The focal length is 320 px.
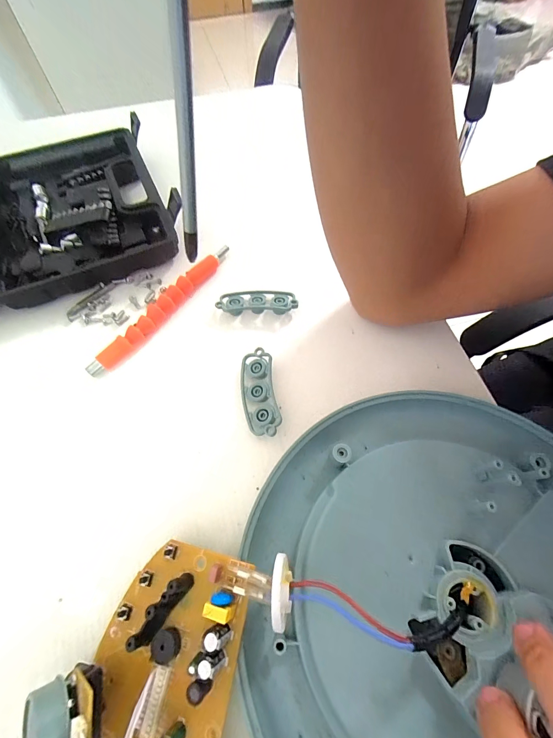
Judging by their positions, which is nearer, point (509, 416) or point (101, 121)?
point (509, 416)

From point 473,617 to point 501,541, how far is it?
46 millimetres

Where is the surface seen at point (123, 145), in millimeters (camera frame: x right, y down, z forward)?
(-177, -258, 371)

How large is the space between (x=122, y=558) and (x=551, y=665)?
22.4 cm

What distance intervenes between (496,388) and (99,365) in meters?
0.638

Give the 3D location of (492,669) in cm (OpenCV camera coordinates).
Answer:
(10.2, 14.1, 15.1)

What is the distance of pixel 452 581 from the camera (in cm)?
17.3

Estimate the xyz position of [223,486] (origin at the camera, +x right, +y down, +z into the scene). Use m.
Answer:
(-0.038, 0.084, 0.232)

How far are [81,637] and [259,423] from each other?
162mm

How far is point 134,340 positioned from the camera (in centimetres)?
26.9

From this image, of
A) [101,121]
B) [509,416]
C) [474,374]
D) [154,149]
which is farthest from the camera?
[101,121]

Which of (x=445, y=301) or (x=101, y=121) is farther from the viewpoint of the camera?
(x=101, y=121)

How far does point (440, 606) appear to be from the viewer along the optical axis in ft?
0.550

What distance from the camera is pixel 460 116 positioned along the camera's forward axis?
1.748 m

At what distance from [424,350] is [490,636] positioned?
187 millimetres

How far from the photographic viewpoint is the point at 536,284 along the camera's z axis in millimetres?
209

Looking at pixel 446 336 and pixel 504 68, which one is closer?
pixel 446 336

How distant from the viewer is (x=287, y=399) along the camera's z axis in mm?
255

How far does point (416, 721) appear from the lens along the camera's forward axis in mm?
154

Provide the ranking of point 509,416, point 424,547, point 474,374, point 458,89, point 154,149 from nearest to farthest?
1. point 424,547
2. point 509,416
3. point 474,374
4. point 154,149
5. point 458,89

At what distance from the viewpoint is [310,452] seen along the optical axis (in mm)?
222

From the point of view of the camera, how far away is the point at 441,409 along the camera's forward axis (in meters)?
0.229

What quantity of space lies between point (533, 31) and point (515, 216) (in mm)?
2270
